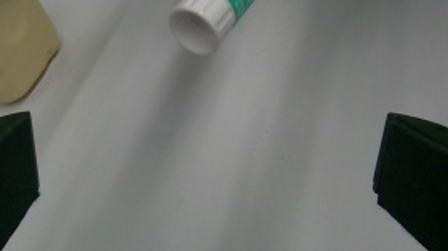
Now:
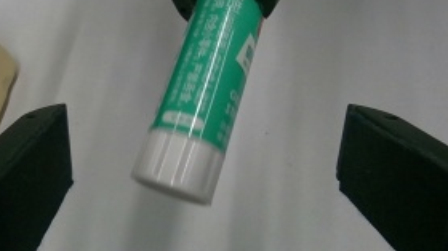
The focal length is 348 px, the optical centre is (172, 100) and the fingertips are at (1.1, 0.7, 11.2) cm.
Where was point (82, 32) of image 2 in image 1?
[122, 27]
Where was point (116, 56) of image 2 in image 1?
[147, 51]
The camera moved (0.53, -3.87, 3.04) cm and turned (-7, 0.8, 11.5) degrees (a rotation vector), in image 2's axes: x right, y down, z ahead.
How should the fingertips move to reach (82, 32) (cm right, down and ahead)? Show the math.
Match in image 1: (122, 27)
Lens distortion: small
With the camera's turn undone = (122, 27) rotated by (7, -0.8, -11.5) degrees = (97, -6)
Shift in y = -6 - 32 = -38 px
Pixels from centre = -6 - 100 = -106 px
Depth = (focal length × move down - pixels from centre × move ahead) / shift = (348 × (-3.87) - (-106) × 3.04) / (-38) = (-1346.76 - (-322.24)) / (-38) = -1024.52 / (-38) = 27.0 cm
Right of the camera = (x - centre x) × depth / focal length = (82 - 172) × 27.0 / 348 = -7.0 cm
Down from the camera = (y - centre y) × depth / focal length = (32 - 100) × 27.0 / 348 = -5.3 cm
Offset = (right, down, depth) - fingertips = (-7.0, -5.3, 27.0) - (1.1, 0.7, 11.2) = (-8.1, -6.0, 15.8) cm
Is that point where the fingertips would close? no
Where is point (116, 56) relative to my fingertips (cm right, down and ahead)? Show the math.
Match in image 1: (147, 51)
Lens distortion: small
With the camera's turn undone = (147, 51) rotated by (7, -0.8, -11.5) degrees = (128, 14)
Shift in y = 14 - 56 = -42 px
Pixels from centre = 14 - 100 = -86 px
Depth = (focal length × move down - pixels from centre × move ahead) / shift = (348 × (-3.87) - (-86) × 3.04) / (-42) = (-1346.76 - (-261.44)) / (-42) = -1085.32 / (-42) = 25.8 cm
Right of the camera = (x - centre x) × depth / focal length = (116 - 172) × 25.8 / 348 = -4.2 cm
Down from the camera = (y - centre y) × depth / focal length = (56 - 100) × 25.8 / 348 = -3.3 cm
Offset = (right, down, depth) - fingertips = (-4.2, -3.3, 25.8) - (1.1, 0.7, 11.2) = (-5.3, -4.0, 14.6) cm
Is that point where the fingertips would close? no
